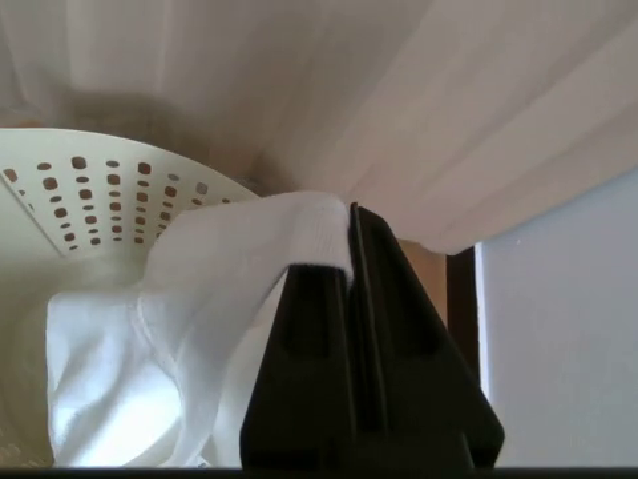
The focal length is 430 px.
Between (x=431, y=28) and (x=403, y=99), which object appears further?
(x=403, y=99)

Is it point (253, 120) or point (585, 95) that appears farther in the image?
point (253, 120)

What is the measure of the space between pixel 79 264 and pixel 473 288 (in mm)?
749

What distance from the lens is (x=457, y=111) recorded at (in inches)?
22.47

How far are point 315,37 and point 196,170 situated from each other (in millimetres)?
207

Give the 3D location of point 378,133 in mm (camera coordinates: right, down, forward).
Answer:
(87, -155, 642)

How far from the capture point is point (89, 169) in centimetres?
49.1

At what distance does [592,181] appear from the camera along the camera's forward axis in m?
0.644

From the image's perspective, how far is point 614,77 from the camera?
482 mm

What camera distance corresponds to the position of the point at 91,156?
474mm

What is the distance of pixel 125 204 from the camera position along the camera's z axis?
1.854 feet

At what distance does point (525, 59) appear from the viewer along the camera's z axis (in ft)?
1.583

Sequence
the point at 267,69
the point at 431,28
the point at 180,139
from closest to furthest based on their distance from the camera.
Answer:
the point at 431,28 → the point at 267,69 → the point at 180,139

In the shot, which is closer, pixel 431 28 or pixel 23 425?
pixel 431 28

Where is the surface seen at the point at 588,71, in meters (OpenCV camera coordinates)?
(0.296, -0.185, 0.481)

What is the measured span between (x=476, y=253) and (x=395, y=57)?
0.558 meters

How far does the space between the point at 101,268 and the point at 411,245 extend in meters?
0.608

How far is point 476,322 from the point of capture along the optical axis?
2.953 feet

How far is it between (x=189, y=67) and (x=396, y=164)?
0.340 meters

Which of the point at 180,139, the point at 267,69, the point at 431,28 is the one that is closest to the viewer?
the point at 431,28

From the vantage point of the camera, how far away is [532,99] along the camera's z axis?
0.531m

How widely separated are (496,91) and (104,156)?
465mm

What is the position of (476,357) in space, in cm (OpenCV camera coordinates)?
(31.2, 23.3, 86.7)
